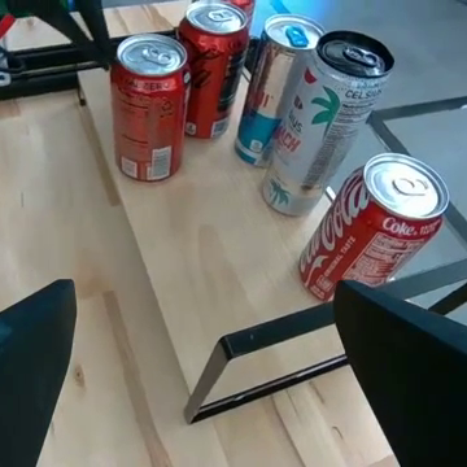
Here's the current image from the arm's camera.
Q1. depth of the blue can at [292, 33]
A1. 336 millimetres

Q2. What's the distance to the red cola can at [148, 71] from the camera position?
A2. 315 millimetres

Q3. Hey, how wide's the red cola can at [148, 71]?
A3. 61 millimetres

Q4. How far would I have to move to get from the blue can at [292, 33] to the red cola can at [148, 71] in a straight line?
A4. 122 millimetres

